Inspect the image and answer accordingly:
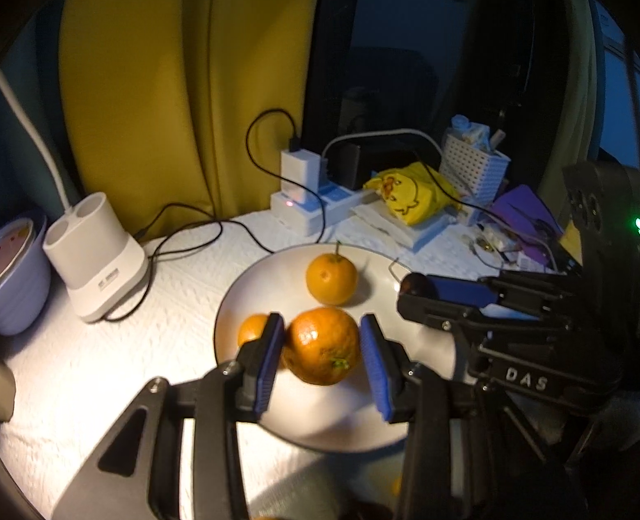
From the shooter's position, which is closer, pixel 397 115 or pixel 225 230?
pixel 225 230

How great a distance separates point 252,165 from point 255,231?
0.08m

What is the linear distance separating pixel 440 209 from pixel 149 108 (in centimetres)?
36.3

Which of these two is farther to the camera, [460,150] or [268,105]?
[460,150]

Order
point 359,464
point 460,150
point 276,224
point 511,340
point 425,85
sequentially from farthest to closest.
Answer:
1. point 425,85
2. point 460,150
3. point 276,224
4. point 359,464
5. point 511,340

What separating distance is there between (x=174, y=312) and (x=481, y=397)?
22.5 centimetres

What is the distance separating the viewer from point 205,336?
181mm

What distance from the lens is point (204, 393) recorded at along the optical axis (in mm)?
62

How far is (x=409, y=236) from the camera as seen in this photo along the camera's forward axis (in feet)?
0.92

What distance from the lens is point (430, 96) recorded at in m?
0.45

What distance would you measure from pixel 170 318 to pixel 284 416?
0.422 ft

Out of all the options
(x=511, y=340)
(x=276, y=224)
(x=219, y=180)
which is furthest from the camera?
(x=276, y=224)

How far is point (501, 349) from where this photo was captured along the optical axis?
83mm

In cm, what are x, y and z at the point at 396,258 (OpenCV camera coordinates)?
(8.7, -0.2, 27.6)

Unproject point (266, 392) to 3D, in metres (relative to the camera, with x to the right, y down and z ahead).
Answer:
(-0.019, 0.046, 0.077)

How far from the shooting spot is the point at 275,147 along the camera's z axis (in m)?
0.27

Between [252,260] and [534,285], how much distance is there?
0.25 metres

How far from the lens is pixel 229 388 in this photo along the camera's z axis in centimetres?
6.8

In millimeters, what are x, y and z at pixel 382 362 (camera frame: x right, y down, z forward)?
(22, 37, 83)

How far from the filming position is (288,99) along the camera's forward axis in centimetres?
22.7

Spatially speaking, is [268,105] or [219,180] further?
[219,180]

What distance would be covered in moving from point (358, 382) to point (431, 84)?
602 millimetres

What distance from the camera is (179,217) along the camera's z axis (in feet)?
0.91
